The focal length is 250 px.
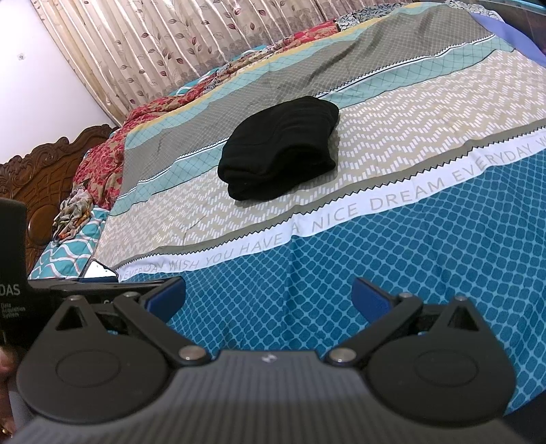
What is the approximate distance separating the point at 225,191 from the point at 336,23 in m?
0.782

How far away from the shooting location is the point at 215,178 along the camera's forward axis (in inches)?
22.64

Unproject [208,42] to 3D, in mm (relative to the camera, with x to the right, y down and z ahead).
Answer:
(-328, -938, 1091)

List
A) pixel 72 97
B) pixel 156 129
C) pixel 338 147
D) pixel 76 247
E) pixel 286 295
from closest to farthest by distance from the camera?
pixel 286 295, pixel 338 147, pixel 76 247, pixel 156 129, pixel 72 97

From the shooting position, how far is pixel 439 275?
0.576 ft

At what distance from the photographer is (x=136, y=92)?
1.294m

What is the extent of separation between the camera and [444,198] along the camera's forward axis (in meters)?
0.218

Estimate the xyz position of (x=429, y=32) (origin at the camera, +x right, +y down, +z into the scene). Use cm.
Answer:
(40.4, -47.1, 41.6)

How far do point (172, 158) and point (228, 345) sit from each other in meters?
0.638

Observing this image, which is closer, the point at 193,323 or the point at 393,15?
the point at 193,323

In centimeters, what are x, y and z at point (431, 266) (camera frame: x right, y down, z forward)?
(13.8, 4.0, 18.4)

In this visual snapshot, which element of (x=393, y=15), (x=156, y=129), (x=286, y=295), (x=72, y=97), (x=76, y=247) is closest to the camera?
(x=286, y=295)

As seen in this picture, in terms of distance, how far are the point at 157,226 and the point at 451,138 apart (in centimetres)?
58.0

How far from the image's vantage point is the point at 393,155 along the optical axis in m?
0.309

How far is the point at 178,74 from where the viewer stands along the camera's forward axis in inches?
48.20

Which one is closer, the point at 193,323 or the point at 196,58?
the point at 193,323

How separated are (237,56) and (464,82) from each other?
113.5 cm

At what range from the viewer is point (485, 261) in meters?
0.152

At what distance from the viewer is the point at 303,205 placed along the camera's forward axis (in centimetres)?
34.3

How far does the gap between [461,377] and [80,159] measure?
1.572 meters

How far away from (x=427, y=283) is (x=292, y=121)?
293 mm

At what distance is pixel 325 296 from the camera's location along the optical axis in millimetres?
228
